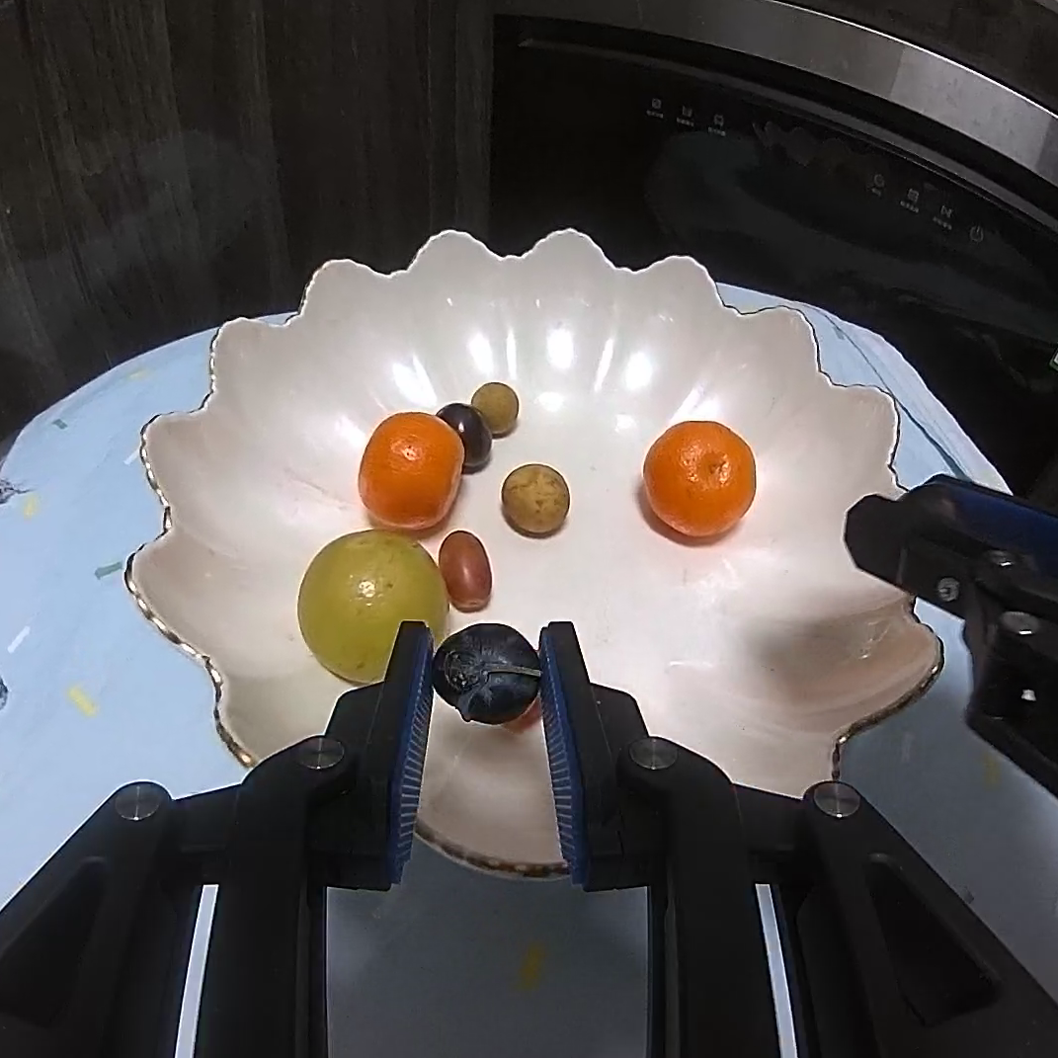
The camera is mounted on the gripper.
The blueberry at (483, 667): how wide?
A grasp on the blueberry at (483, 667) requires a jaw opening of about 0.8 in.
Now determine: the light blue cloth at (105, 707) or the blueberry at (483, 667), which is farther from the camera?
Given the light blue cloth at (105, 707) and the blueberry at (483, 667), the farther one from the lens is the light blue cloth.
